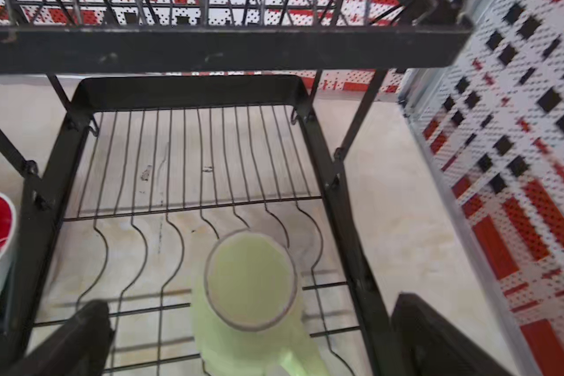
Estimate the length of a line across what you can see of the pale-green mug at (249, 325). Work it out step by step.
Actual size ≈ 6.9 cm
Edges: (195, 343), (303, 309)
Size in pixels = √((303 - 195)² + (343 - 309)²) = 113 px
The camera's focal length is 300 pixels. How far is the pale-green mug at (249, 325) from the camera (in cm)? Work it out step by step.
Depth = focal length · actual size / size in pixels = 300 · 6.9 / 113 = 18.3 cm
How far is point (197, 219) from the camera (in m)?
0.332
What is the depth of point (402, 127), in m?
0.457
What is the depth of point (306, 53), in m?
0.127
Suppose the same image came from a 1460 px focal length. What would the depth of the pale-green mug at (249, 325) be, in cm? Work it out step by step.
Depth = focal length · actual size / size in pixels = 1460 · 6.9 / 113 = 89.2 cm
